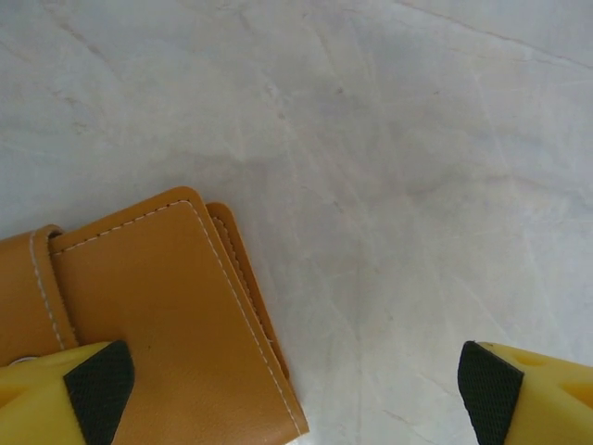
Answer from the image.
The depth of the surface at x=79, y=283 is 9.1 cm.
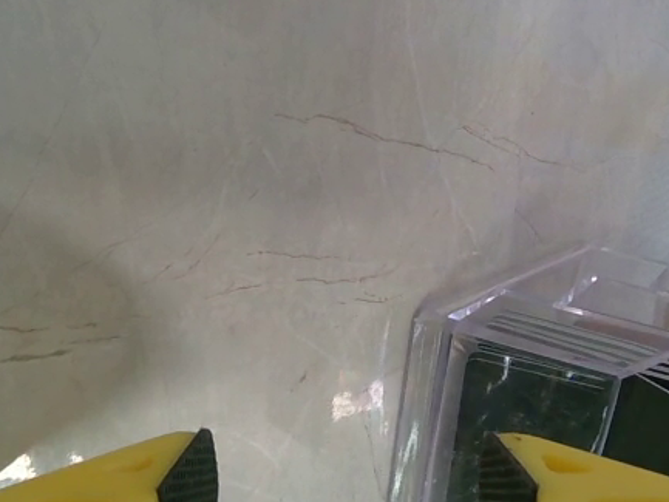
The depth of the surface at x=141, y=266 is 9.6 cm.
